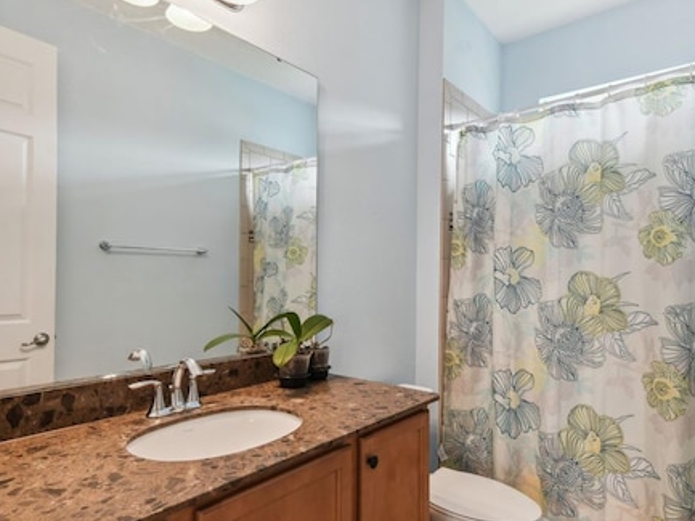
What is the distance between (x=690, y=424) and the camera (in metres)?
1.50

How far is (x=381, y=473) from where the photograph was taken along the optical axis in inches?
43.4

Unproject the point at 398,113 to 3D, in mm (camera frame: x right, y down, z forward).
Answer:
(252, -692, 2056)

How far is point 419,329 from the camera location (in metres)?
2.12

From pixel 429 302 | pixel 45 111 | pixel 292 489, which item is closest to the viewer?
pixel 292 489

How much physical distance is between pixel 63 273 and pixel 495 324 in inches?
64.7

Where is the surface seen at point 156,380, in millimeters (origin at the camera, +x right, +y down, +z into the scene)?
(-499, 321, 1145)

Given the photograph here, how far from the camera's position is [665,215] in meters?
1.58

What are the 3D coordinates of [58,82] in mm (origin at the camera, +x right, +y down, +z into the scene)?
(-664, -409, 1053)

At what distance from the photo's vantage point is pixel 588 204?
1746 millimetres

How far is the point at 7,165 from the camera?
0.97 meters

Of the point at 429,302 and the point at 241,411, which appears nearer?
the point at 241,411

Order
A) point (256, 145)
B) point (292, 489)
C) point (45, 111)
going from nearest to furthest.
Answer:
point (292, 489), point (45, 111), point (256, 145)

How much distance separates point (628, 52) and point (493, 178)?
114 cm

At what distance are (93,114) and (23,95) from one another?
0.50 feet

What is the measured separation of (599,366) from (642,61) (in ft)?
5.54

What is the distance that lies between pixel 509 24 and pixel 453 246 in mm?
1415

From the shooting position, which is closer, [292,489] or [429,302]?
[292,489]

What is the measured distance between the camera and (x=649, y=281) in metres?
1.60

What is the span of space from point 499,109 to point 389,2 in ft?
3.50

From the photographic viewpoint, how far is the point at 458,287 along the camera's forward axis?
2059 millimetres

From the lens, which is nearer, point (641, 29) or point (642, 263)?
point (642, 263)

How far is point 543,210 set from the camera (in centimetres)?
185
